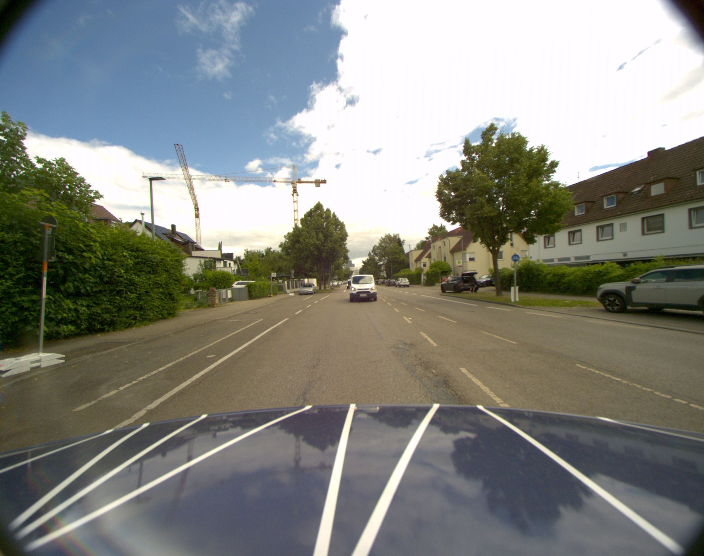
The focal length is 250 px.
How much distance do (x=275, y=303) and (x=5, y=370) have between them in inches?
589

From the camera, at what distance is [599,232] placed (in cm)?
2284

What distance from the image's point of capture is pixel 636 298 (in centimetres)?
844

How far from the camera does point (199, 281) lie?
31106 millimetres

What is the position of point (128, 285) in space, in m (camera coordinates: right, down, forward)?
(-7.65, 0.17, 8.40)

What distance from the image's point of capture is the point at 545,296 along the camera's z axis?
16848mm

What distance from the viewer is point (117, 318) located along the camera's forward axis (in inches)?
320

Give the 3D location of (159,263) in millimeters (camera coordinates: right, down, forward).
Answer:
(-7485, -675, 9524)

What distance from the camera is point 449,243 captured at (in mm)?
43201

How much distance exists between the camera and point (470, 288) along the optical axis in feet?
71.4

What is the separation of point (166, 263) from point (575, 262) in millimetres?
33516

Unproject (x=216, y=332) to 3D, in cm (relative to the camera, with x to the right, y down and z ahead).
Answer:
(-485, 183, 876)

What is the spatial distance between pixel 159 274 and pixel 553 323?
14592 millimetres

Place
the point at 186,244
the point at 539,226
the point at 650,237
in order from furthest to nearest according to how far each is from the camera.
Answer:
the point at 186,244, the point at 650,237, the point at 539,226

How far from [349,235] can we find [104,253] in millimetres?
32510

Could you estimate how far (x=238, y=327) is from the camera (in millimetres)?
9532

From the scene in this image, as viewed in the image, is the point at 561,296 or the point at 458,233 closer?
the point at 561,296

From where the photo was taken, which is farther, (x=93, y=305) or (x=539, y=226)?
(x=539, y=226)

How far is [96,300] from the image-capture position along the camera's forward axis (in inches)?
295

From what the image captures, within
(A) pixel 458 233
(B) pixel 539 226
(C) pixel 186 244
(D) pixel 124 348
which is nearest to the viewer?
(D) pixel 124 348

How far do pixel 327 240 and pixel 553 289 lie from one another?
2554 centimetres

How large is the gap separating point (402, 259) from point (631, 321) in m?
63.2

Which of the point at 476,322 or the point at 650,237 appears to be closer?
the point at 476,322
